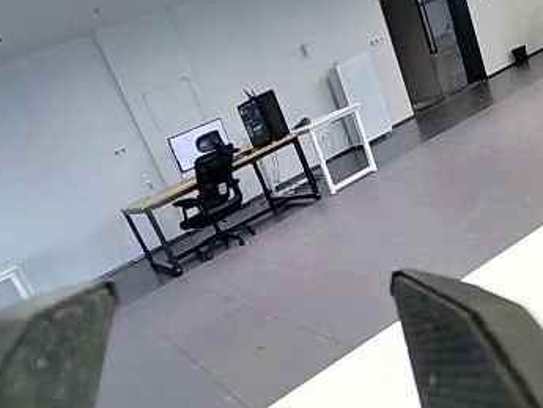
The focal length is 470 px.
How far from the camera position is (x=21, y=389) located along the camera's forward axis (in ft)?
0.194

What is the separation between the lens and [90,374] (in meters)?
0.079

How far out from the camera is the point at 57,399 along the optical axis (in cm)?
6.7

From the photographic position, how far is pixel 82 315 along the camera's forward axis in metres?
0.078

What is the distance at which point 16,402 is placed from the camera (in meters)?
0.058

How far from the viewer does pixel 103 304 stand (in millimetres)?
86

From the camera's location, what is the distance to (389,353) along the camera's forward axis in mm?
479

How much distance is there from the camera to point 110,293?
0.091 m

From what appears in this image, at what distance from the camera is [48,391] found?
0.065 m
